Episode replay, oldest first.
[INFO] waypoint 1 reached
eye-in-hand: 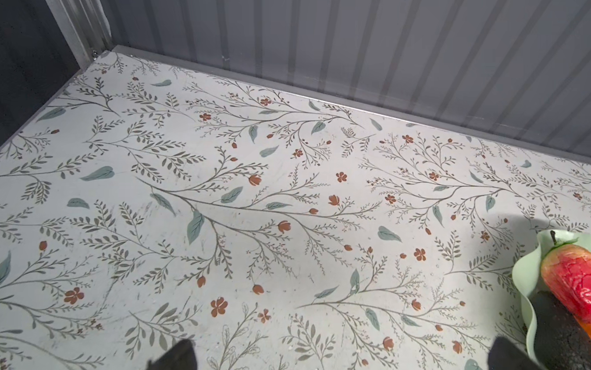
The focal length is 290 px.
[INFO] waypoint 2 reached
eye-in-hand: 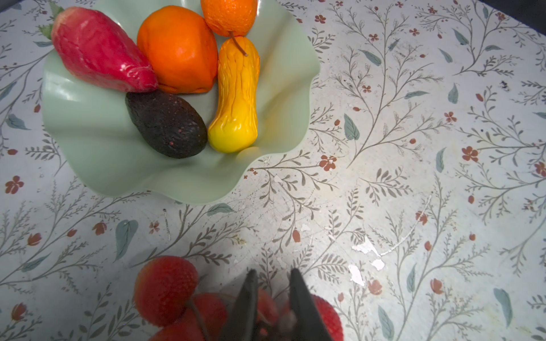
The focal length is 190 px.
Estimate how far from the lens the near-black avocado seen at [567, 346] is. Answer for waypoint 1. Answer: roughly 25 centimeters
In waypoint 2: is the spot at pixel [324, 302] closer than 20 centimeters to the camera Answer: yes
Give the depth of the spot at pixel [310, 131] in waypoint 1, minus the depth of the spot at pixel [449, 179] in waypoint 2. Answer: 25 centimeters
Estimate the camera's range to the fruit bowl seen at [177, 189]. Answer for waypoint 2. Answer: roughly 13 centimeters
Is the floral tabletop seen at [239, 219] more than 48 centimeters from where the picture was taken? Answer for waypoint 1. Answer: no
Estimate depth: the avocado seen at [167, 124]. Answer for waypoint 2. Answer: roughly 16 centimeters
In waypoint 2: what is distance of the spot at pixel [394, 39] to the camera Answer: roughly 27 centimeters
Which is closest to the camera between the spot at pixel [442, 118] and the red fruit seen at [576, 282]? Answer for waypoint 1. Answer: the red fruit seen at [576, 282]
